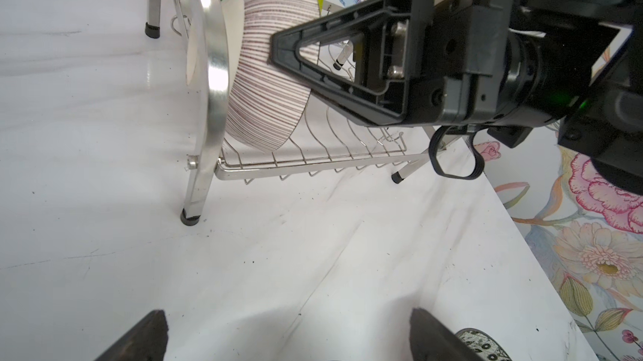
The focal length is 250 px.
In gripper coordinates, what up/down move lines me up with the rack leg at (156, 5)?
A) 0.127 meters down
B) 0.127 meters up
B
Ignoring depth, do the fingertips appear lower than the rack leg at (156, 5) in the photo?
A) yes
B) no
A
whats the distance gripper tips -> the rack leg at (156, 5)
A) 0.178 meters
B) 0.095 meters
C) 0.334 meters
C
